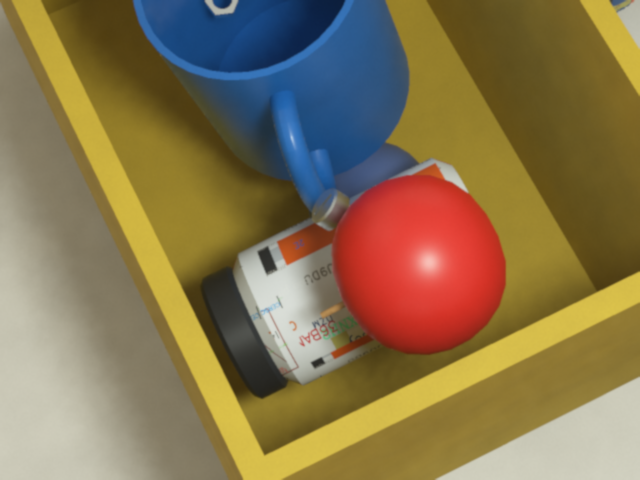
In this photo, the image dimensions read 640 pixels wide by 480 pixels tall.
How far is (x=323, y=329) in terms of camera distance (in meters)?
0.612

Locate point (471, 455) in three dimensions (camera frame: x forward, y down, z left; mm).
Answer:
(668, 94, -66)

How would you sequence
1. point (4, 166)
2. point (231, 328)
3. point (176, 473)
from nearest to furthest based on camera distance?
1. point (231, 328)
2. point (176, 473)
3. point (4, 166)

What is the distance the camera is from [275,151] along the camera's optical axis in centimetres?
63.7

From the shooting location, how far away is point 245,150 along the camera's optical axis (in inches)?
25.57

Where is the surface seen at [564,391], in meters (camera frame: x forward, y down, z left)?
(0.631, 0.063, -0.101)

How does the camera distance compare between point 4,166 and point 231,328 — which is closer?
point 231,328

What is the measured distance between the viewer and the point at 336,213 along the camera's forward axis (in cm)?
57.8

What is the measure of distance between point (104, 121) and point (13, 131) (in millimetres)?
45

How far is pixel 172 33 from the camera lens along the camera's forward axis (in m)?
0.629

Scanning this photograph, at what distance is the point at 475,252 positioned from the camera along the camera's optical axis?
0.535 m

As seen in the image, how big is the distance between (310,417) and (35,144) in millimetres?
190

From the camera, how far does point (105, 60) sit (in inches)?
29.47

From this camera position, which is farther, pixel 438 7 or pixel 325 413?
pixel 438 7

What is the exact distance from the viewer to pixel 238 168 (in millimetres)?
729

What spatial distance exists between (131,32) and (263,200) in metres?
0.111

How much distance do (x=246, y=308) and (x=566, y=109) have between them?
15.8 cm

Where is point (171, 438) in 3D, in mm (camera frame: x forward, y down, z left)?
(688, 90, 67)

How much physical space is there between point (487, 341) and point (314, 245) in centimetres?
12.3

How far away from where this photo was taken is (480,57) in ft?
2.352

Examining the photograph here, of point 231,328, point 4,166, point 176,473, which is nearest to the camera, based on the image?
point 231,328

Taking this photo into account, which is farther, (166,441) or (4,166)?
(4,166)

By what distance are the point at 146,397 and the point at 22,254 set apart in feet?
0.302
